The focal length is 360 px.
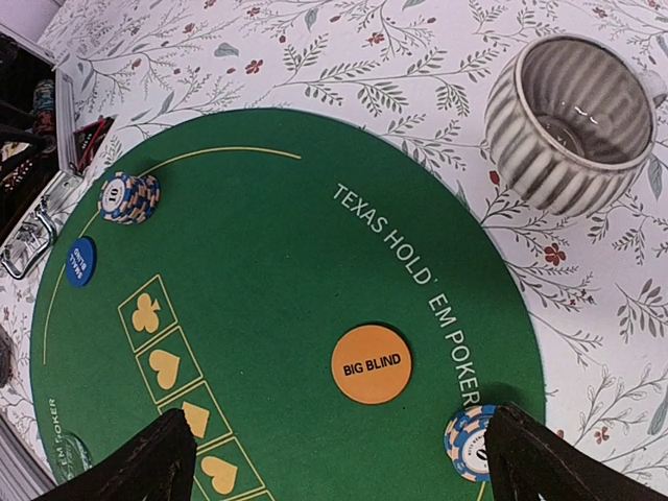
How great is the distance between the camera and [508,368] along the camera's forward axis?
0.616ft

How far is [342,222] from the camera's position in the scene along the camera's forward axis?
0.753 feet

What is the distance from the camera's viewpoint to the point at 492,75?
0.747ft

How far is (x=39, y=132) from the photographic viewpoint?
0.959ft

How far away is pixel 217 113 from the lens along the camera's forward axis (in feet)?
0.902

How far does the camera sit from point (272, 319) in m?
0.227

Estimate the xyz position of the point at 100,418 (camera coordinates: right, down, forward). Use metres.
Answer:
(-0.211, 0.152, 0.246)

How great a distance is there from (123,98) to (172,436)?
0.367 metres

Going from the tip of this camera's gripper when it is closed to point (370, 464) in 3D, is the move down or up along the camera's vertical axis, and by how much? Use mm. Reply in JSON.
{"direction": "down", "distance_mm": 83}

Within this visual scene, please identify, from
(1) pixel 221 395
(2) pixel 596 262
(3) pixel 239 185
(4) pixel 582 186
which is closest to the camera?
(4) pixel 582 186

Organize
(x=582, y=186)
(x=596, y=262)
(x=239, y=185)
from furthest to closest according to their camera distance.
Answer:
(x=239, y=185) → (x=596, y=262) → (x=582, y=186)

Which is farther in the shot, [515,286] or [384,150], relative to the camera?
[384,150]

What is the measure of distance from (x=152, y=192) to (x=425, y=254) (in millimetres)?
217

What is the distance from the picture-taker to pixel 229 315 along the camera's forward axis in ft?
0.772

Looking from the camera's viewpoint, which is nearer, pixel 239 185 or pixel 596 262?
pixel 596 262

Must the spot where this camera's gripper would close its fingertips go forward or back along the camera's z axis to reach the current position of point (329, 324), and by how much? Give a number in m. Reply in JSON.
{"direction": "forward", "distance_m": 0.125}

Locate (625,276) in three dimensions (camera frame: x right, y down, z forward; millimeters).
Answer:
(191, 18, 180)

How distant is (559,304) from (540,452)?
0.510ft

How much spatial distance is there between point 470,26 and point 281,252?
0.236 metres

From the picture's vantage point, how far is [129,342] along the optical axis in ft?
0.825

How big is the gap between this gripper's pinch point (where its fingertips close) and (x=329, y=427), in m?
0.127

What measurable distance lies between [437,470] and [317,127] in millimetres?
245

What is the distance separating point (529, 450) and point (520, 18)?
0.315 metres

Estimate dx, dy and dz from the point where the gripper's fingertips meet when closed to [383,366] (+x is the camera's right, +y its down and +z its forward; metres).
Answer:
(0.027, 0.018, 0.109)

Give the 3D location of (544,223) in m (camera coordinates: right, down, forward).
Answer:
(0.133, -0.016, 0.201)

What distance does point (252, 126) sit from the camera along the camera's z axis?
0.263 m

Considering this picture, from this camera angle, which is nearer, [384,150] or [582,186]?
[582,186]
